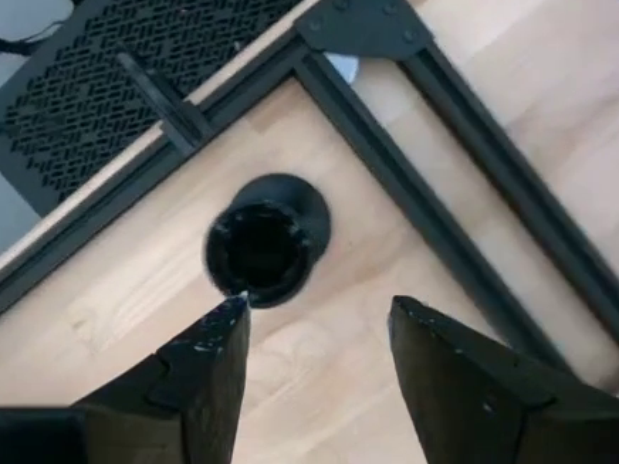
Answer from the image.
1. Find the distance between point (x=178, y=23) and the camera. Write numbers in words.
fifty-seven centimetres
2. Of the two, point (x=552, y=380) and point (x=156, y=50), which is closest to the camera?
point (x=552, y=380)
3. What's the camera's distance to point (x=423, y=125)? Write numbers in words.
thirty centimetres
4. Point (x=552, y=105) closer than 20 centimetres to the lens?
no
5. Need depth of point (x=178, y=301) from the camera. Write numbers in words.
thirty-one centimetres
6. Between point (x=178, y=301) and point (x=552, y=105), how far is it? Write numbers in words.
twenty-seven centimetres
